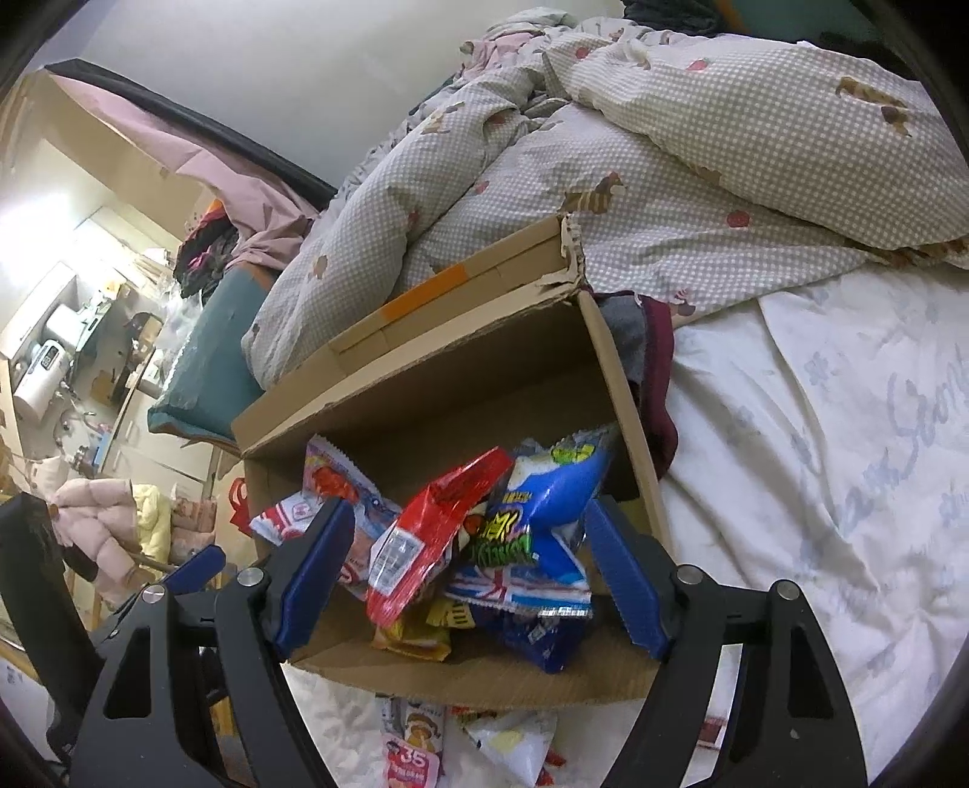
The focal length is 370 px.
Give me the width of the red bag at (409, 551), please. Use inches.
1.1 inches
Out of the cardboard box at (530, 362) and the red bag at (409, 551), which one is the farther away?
The cardboard box
